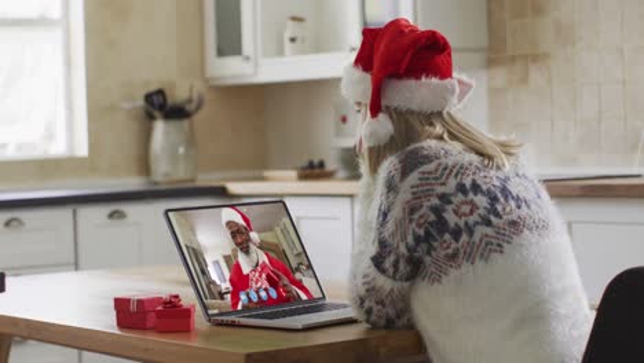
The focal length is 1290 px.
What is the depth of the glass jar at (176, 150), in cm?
585.2
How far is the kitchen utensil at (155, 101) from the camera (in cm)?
584.4
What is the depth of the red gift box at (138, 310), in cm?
242.4
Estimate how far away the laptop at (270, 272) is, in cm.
261.5
